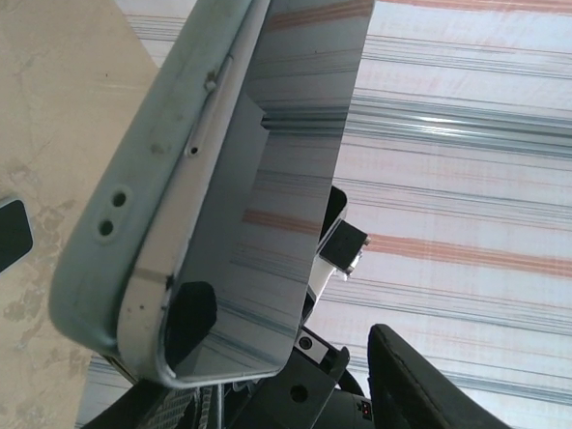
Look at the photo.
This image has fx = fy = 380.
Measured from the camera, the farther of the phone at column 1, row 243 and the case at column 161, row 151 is the phone.
